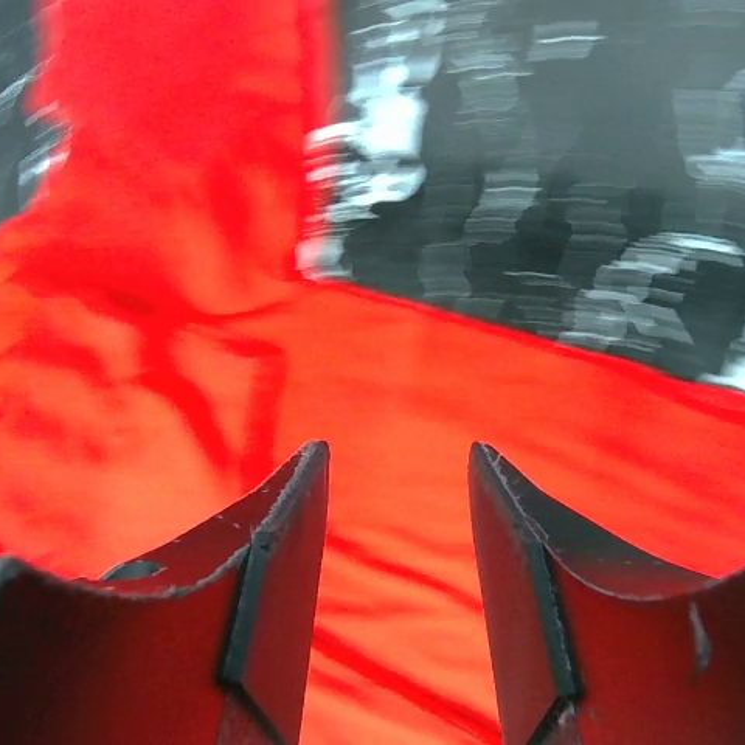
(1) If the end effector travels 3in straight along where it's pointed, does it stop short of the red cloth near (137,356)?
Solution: Yes
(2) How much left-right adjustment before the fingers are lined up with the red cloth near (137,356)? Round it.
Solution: About 0.14m left.
